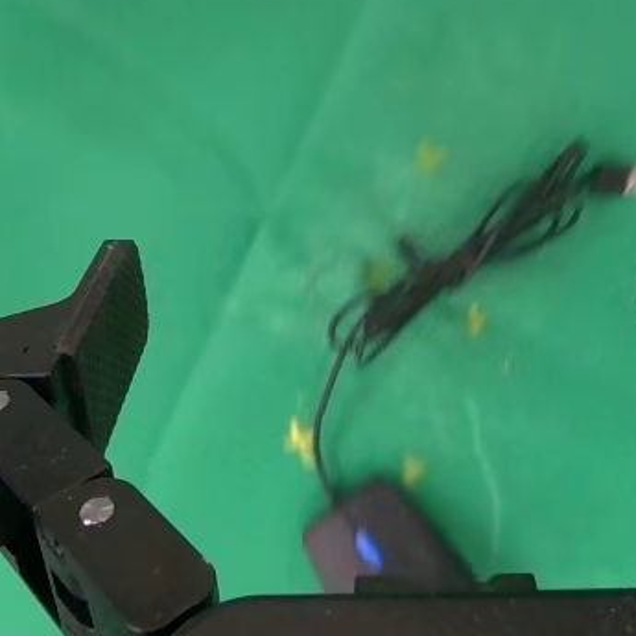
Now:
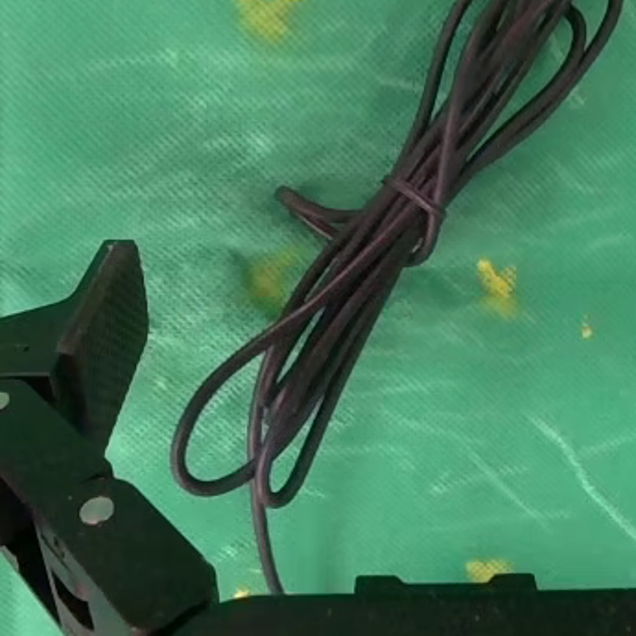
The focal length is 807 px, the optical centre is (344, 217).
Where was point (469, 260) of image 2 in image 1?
[469, 305]
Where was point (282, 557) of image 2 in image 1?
[323, 414]
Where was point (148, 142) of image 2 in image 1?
[354, 190]
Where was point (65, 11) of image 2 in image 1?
[346, 121]
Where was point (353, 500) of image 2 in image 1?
[367, 400]
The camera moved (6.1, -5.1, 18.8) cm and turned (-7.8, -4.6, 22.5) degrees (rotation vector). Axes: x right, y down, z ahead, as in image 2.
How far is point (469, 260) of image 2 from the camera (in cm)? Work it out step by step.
In image 1: (469, 305)
Lens distortion: small
With the camera's turn undone = (469, 305) rotated by (7.8, 4.6, -22.5) degrees = (538, 130)
Disparity in y = 130 - 260 = -130 px
Pixels from centre = 130 - 217 = -87 px
Depth = (focal length * move down - pixels from centre * move ahead) / disparity = (807 * (-5.1) - (-87) * 18.8) / (-130) = (-4115.7 - (-1635.6)) / (-130) = -2480.1 / (-130) = 19.1 cm
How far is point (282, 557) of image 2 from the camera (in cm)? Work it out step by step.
In image 1: (323, 414)
Lens distortion: small
With the camera's turn undone = (323, 414) rotated by (7.8, 4.6, -22.5) degrees = (441, 285)
Disparity in y = 285 - 557 = -272 px
Pixels from centre = 285 - 217 = 68 px
Depth = (focal length * move down - pixels from centre * move ahead) / disparity = (807 * (-5.1) - 68 * 18.8) / (-272) = (-4115.7 - 1278.4) / (-272) = -5394.1 / (-272) = 19.8 cm
